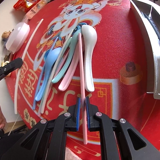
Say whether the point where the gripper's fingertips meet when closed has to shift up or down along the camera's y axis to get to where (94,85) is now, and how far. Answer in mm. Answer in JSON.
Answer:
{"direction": "up", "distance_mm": 29}

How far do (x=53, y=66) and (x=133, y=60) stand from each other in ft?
0.566

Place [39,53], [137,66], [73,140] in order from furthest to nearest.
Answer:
[39,53], [73,140], [137,66]

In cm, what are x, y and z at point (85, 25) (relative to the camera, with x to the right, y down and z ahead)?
(1.2, -11.9, 13.4)

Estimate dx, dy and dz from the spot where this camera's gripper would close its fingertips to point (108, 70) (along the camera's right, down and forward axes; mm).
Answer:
(46, -56, 1)

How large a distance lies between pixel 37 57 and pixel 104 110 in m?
0.245

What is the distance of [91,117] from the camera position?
0.075 metres

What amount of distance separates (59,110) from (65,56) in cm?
12.2

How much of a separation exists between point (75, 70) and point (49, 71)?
67 millimetres

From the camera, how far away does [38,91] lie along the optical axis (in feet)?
0.585

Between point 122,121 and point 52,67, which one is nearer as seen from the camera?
point 122,121

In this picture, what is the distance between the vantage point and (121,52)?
123mm

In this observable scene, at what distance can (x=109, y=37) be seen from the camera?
136mm

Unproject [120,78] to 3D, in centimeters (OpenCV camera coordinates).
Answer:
(7.0, -0.3, 11.9)

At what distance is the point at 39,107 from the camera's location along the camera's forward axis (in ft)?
0.586

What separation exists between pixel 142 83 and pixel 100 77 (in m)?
0.081

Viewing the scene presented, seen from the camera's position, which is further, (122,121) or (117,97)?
(117,97)

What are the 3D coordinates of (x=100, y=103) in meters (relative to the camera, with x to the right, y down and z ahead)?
(0.035, 0.041, 0.127)

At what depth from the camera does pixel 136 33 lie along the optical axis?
4.40 inches

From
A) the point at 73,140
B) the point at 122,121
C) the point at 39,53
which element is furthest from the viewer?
the point at 39,53

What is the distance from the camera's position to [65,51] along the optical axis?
16.9cm

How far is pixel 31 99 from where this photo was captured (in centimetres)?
20.4

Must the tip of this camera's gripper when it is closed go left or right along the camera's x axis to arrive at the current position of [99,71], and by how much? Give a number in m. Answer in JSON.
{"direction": "right", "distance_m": 0.031}

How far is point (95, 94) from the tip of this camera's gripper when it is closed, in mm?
27

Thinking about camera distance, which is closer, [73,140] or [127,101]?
[127,101]

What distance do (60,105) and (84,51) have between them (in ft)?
0.406

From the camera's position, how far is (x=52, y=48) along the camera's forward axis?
0.190 meters
